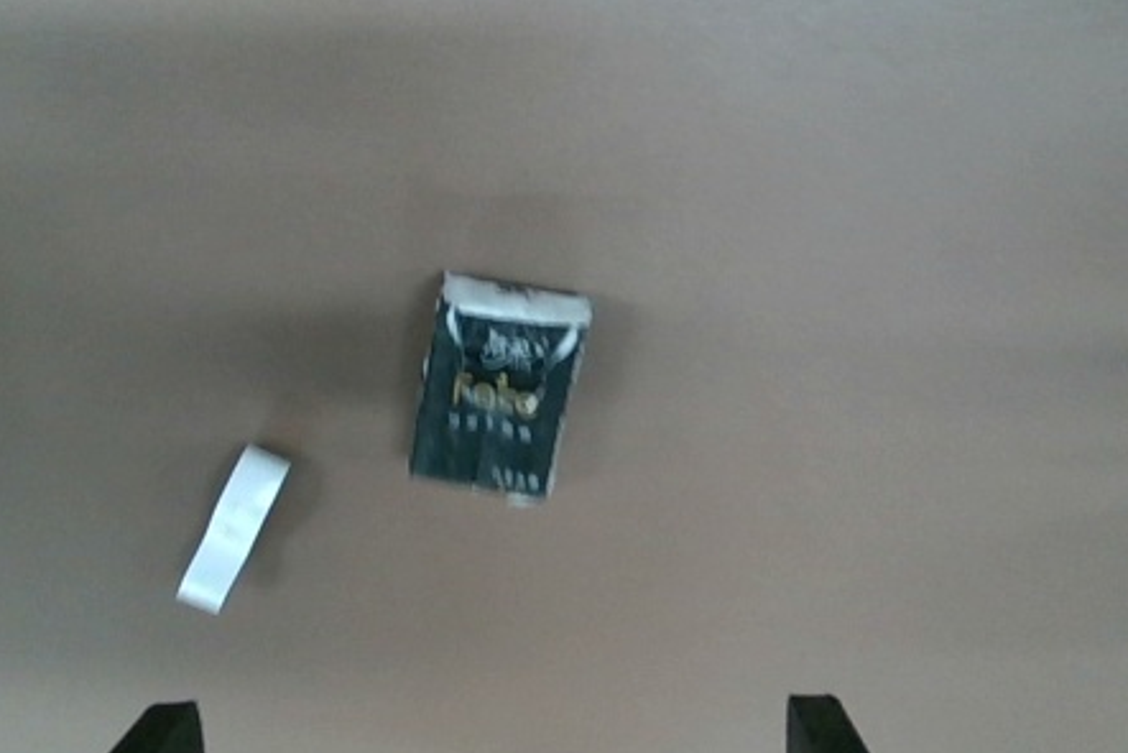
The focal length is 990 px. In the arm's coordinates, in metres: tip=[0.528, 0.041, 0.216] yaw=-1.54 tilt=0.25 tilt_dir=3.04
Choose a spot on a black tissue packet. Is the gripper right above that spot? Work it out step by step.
Black tissue packet: pixel (509, 340)
Going straight down, the gripper lands at: (542, 337)
Gap right in the picture ≈ -0.012 m
Gap up in the picture ≈ -0.001 m
Picture right, in the arm's axes = (cos(yaw), sin(yaw)) = (cos(-1.54), sin(-1.54)) = (0.031, -1.000)
Picture up, in the arm's axes = (-sin(yaw), cos(yaw)) = (1.000, 0.031)
Move = gap right × picture right + gap up × picture up = -0.012 × (0.031, -1.000) + (-0.001) × (1.000, 0.031) = (-0.001, 0.012) m
Goal = tip + move = (0.528, 0.041) + (-0.001, 0.012) = (0.527, 0.053) m
Distance to move = √((-0.001)² + 0.012²) = 0.012 m
Lined up (within 0.02 m)? 0.012 < 0.02, so yes
